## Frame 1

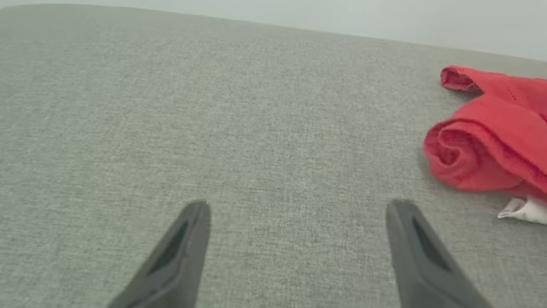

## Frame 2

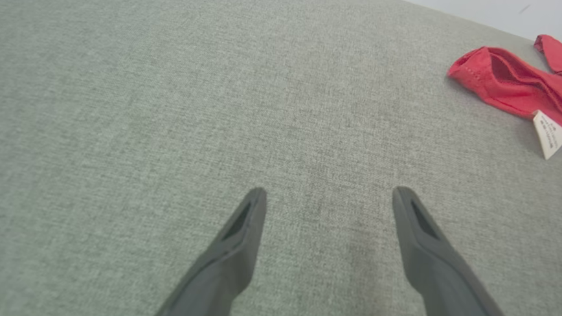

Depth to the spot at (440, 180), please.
14.6cm

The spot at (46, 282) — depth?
11.2cm

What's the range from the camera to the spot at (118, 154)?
14.5cm

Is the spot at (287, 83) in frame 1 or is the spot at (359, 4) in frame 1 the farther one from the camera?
the spot at (359, 4) in frame 1

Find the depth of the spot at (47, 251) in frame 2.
11.8cm

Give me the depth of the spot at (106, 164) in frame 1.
22.3cm

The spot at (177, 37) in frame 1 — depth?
35.9cm

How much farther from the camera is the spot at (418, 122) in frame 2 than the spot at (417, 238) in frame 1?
8.3cm

